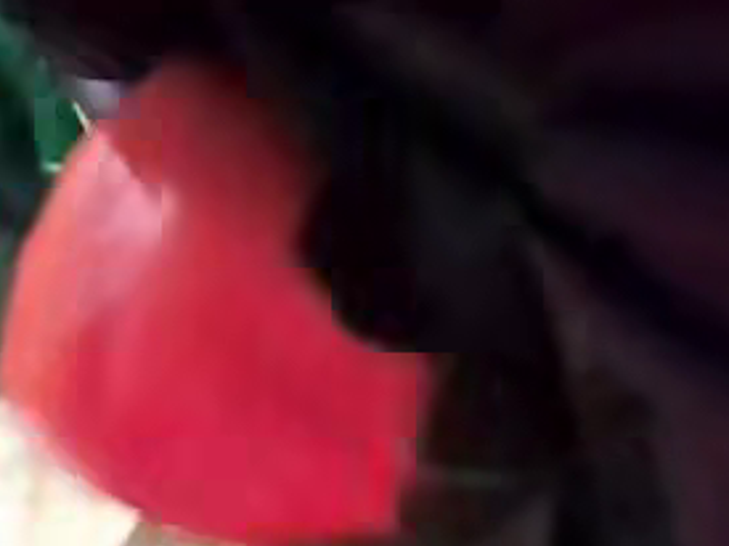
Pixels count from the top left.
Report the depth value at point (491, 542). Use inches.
3.6
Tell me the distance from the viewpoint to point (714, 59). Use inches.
2.2
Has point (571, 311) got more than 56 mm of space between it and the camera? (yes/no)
yes
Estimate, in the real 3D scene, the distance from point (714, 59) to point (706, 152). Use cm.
0.6
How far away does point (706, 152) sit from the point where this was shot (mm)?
57
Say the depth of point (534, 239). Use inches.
2.9
